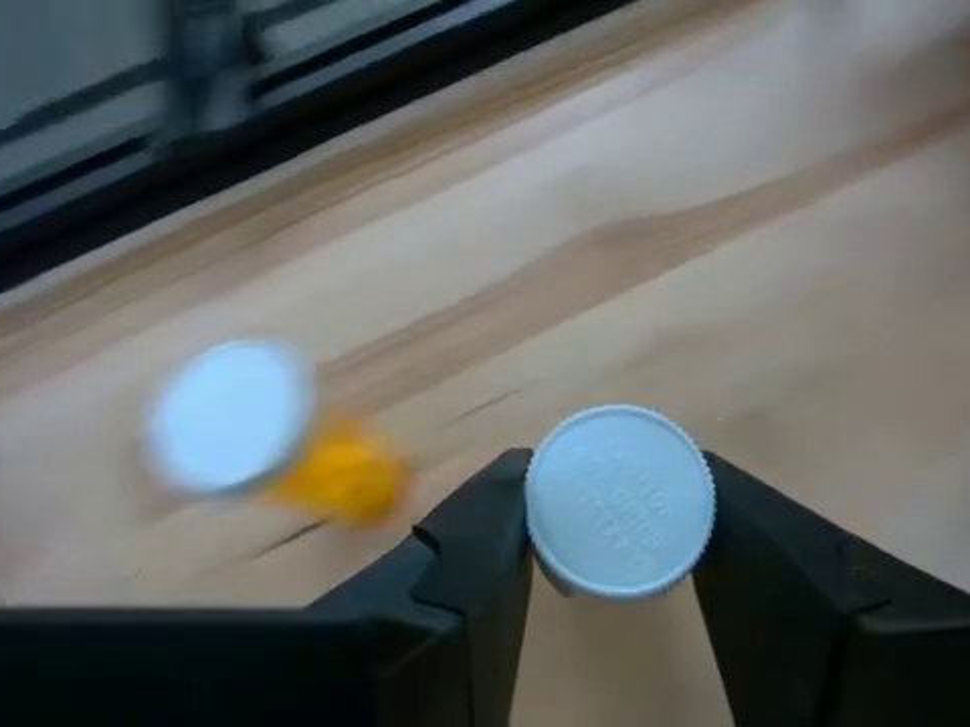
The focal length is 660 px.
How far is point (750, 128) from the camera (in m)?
0.190
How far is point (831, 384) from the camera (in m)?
0.160
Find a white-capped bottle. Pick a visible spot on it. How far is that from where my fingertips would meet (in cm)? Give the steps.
Where the fingertips would meet: at (620, 482), depth ≈ 11.0 cm
White-capped bottle: at (617, 501), depth ≈ 9.0 cm
Ahead = object depth - fingertip depth = 9.0 - 11.0 = -2.0 cm
Right of the fingertips ≈ -0.2 cm
Down from the fingertips ≈ -0.1 cm
Total distance = sqrt(ahead^2 + right^2 + down^2) = sqrt((-2.0)^2 + (-0.2)^2 + (-0.1)^2) = 2.0 cm
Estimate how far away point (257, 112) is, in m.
0.189
